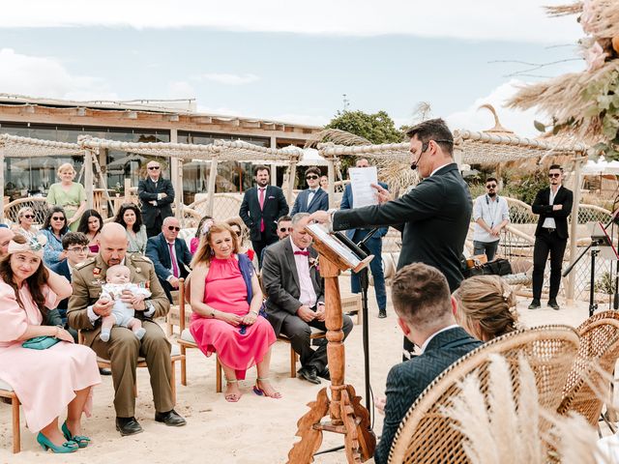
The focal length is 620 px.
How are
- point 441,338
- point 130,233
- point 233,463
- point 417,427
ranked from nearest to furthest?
point 417,427, point 441,338, point 233,463, point 130,233

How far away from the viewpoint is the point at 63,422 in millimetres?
4363

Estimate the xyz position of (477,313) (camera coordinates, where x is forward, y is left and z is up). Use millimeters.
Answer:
(2660, -723, -352)

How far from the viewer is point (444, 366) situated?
226cm

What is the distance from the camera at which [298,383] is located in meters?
5.50

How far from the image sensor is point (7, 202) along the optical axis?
54.8 feet

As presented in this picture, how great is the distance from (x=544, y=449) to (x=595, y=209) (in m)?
13.3

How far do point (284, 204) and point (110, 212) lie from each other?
832 centimetres

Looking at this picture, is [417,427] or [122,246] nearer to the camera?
[417,427]

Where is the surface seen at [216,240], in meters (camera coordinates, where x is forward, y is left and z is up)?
(5.34, 0.81, -0.07)

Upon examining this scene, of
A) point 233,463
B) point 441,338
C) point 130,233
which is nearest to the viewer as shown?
point 441,338

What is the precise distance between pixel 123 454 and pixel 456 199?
2.60 meters

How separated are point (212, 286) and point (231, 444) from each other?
61.0 inches

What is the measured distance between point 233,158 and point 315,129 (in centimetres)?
1376

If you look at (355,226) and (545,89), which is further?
(355,226)

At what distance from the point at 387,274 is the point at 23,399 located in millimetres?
6553

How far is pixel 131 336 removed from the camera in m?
4.36

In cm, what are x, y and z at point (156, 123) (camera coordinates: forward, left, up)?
(1942, 482, 342)

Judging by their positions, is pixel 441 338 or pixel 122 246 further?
pixel 122 246

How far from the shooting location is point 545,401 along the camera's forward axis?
188 cm

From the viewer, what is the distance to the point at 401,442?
1691 millimetres

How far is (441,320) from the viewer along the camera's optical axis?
7.78 feet

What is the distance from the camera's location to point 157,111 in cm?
1975
